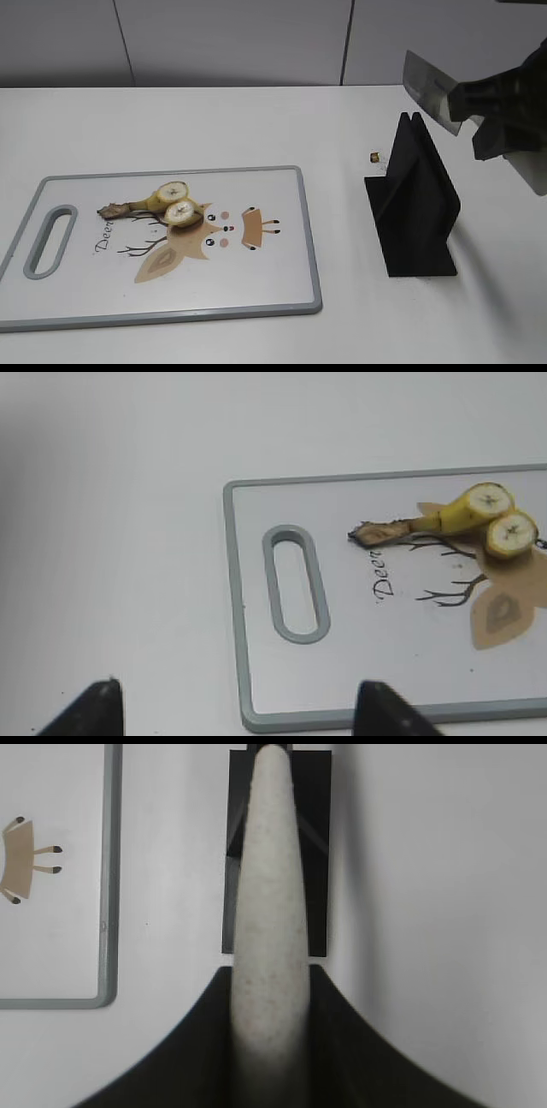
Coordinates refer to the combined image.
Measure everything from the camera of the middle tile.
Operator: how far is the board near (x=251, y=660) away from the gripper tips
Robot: about 27.2 centimetres
